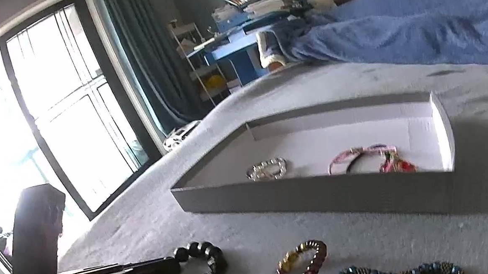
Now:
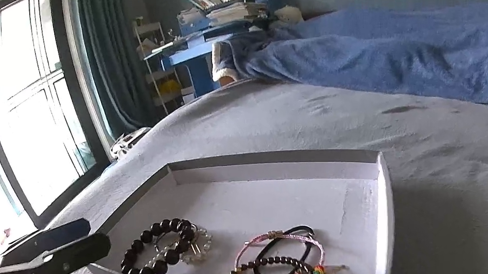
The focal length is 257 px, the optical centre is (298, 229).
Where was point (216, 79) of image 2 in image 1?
[265, 65]
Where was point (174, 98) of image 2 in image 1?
[221, 92]
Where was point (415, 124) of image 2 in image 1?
[457, 82]
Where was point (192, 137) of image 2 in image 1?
[256, 110]
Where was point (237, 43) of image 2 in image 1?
[280, 31]
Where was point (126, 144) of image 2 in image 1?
[179, 136]
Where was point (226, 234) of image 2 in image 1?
[313, 160]
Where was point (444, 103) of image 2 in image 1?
[480, 67]
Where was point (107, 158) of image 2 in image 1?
[160, 153]
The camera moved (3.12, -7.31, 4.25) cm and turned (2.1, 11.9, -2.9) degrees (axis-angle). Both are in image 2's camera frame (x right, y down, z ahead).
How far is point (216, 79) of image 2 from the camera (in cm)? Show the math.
Match in image 1: (265, 65)
Lens distortion: too large to triangulate
Depth: about 88.1 cm
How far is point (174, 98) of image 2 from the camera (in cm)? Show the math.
Match in image 1: (221, 92)
Lens distortion: too large to triangulate
Depth: about 183.0 cm
